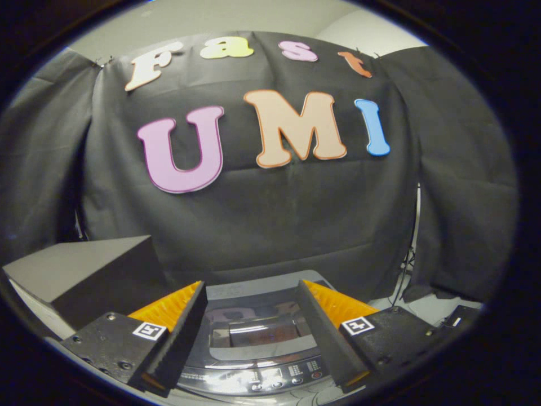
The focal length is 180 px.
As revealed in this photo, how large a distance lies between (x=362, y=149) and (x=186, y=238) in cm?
71.7

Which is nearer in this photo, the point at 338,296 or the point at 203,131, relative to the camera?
the point at 338,296

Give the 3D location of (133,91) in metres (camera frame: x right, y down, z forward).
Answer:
(-0.514, -0.520, 0.435)

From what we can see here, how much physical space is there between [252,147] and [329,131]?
0.898ft

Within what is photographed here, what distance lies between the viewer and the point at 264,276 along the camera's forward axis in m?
0.600

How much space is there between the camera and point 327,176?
0.593 m

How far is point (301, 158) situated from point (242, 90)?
1.089 feet

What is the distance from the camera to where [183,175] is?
526 mm

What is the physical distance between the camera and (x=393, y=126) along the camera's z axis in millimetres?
631

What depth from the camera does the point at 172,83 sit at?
0.461 m

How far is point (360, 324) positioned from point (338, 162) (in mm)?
608

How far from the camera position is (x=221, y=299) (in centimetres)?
35.0

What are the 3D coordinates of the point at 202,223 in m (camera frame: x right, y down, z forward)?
(-0.213, 0.072, 0.551)

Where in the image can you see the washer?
[255, 360]

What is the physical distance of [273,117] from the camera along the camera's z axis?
52.1 centimetres

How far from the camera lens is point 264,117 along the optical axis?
0.516m

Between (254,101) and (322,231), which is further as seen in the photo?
(322,231)

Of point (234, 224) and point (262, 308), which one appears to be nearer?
point (262, 308)
